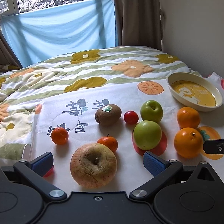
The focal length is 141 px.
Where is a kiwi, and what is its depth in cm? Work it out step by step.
Location: (108, 114)
Edges: (96, 121), (121, 109)
Size in the image = √((121 - 96)² + (121 - 109)²) = 28 px
Actual size ≈ 6.1 cm
Depth = focal length · actual size / size in the image = 141 · 6.1 / 28 = 30.7 cm
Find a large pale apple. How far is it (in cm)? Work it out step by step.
Location: (93, 168)
Edges: (69, 168), (117, 162)
Size in the image = √((117 - 69)² + (168 - 162)²) = 48 px
Actual size ≈ 6.9 cm
Depth = focal length · actual size / size in the image = 141 · 6.9 / 48 = 20.3 cm
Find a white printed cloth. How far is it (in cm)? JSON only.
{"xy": [119, 96], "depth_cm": 38.9}
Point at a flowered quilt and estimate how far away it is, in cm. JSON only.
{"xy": [82, 66], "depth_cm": 101.5}
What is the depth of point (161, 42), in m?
1.30
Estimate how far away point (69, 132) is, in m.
0.31
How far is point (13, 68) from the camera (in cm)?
130.9
